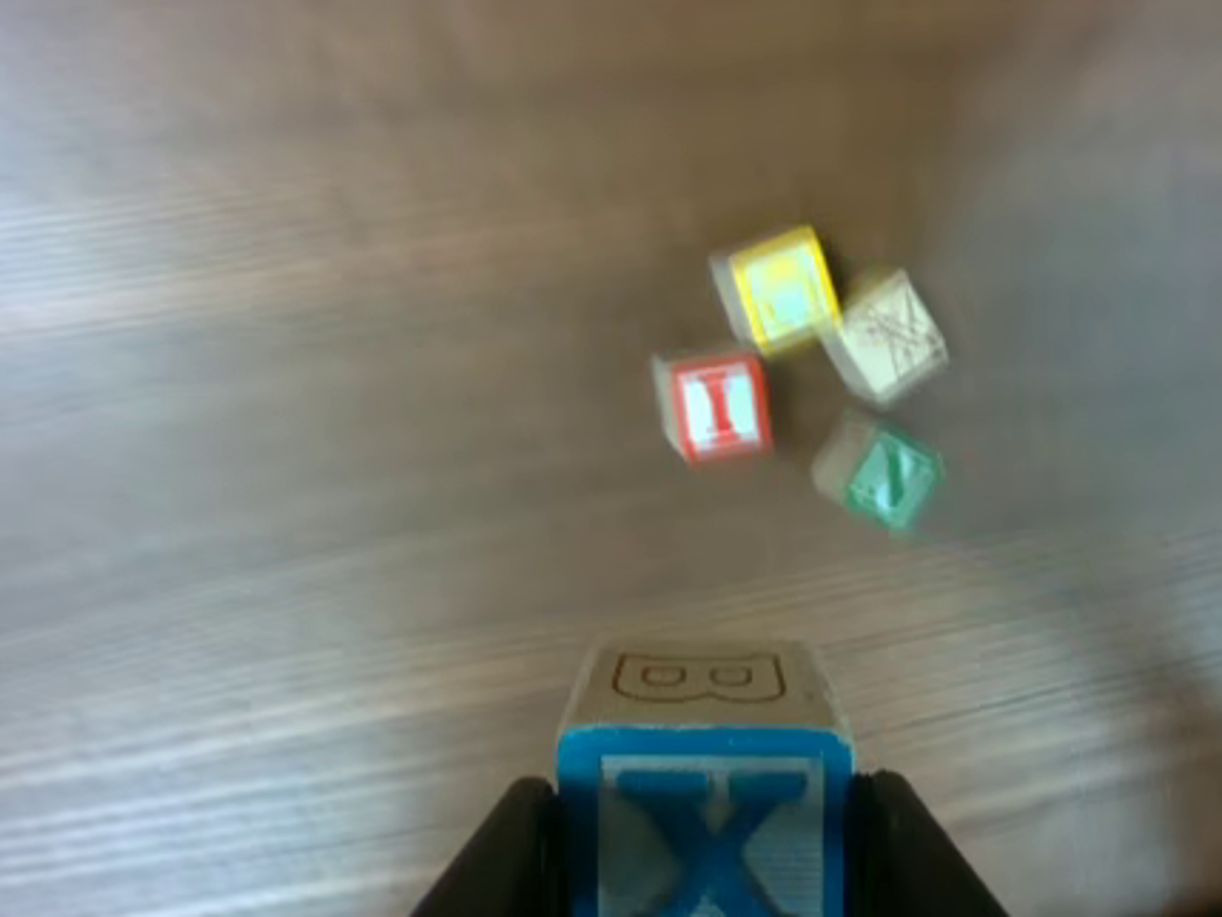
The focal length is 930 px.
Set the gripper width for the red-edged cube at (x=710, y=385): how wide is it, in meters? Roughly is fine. 0.03 m.
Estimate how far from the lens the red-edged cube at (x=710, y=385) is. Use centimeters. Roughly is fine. 30 cm.
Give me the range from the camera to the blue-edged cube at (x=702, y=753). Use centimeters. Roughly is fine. 9 cm.
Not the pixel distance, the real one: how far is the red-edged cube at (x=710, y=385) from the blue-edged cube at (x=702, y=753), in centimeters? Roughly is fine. 22 cm.
